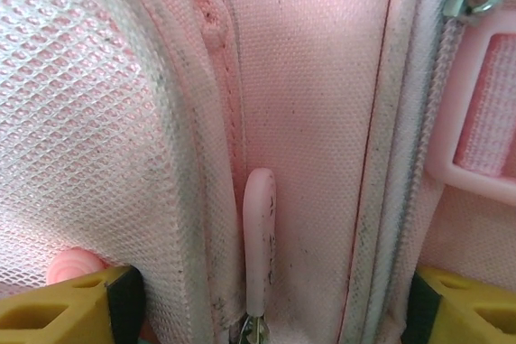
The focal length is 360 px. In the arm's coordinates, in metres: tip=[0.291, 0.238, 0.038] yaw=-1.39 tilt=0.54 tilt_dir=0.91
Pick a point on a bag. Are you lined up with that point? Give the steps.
Bag: pixel (324, 76)
Going straight down, the gripper lands at: (270, 283)
Error right in the picture ≈ 0.015 m
Error up in the picture ≈ 0.052 m
Picture right, in the arm's axes = (cos(yaw), sin(yaw)) = (cos(-1.39), sin(-1.39)) = (0.180, -0.984)
Picture up, in the arm's axes = (-sin(yaw), cos(yaw)) = (0.984, 0.180)
Move = error right × picture right + error up × picture up = 0.015 × (0.180, -0.984) + 0.052 × (0.984, 0.180) = (0.054, -0.005) m
Target = tip + move = (0.291, 0.238) + (0.054, -0.005) = (0.345, 0.233) m
Distance to move = √(0.054² + (-0.005)²) = 0.054 m
Lined up (within 0.02 m)? 0.054 ≥ 0.02, so no
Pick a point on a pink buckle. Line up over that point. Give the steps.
Pink buckle: pixel (509, 121)
Going straight down, the gripper lands at: (270, 283)
Error right in the picture ≈ 0.051 m
Error up in the picture ≈ 0.041 m
Picture right, in the arm's axes = (cos(yaw), sin(yaw)) = (cos(-1.39), sin(-1.39)) = (0.180, -0.984)
Picture up, in the arm's axes = (-sin(yaw), cos(yaw)) = (0.984, 0.180)
Move = error right × picture right + error up × picture up = 0.051 × (0.180, -0.984) + 0.041 × (0.984, 0.180) = (0.050, -0.043) m
Target = tip + move = (0.291, 0.238) + (0.050, -0.043) = (0.341, 0.195) m
Distance to move = √(0.050² + (-0.043)²) = 0.066 m
Lined up already (within 0.02 m)? 0.066 ≥ 0.02, so no
